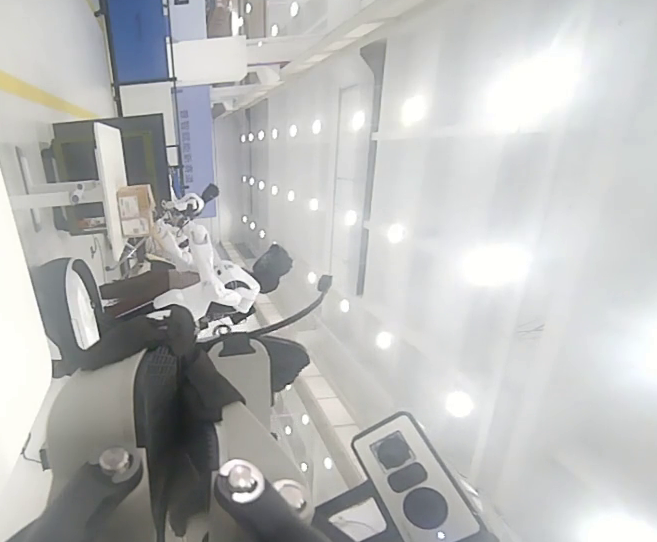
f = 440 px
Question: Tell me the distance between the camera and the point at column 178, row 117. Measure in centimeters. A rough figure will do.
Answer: 635

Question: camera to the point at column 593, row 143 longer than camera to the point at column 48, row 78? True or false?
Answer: True.

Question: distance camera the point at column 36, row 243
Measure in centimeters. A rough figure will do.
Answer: 247

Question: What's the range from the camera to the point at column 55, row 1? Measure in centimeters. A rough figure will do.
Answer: 401

